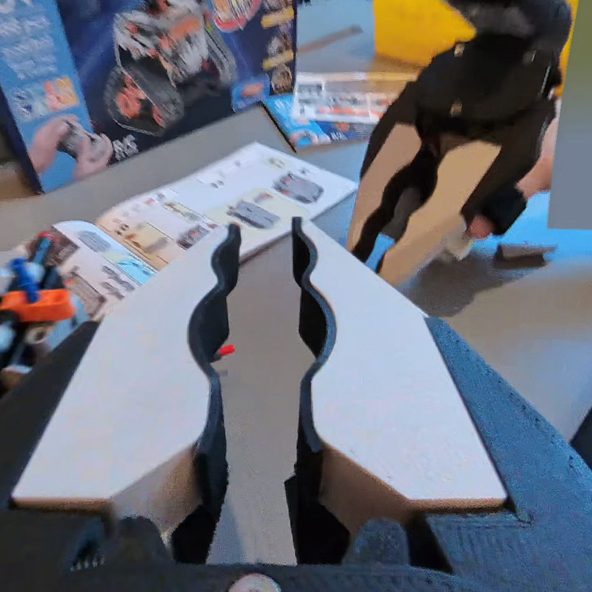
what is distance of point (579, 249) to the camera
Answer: ~13.8 inches
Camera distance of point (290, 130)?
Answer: ~18.9 inches
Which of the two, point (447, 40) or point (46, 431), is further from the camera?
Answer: point (447, 40)
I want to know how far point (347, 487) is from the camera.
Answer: ~2.8 inches
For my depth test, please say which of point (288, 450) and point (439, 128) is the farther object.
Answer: point (439, 128)
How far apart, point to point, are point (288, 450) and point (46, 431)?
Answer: ~7.2 inches
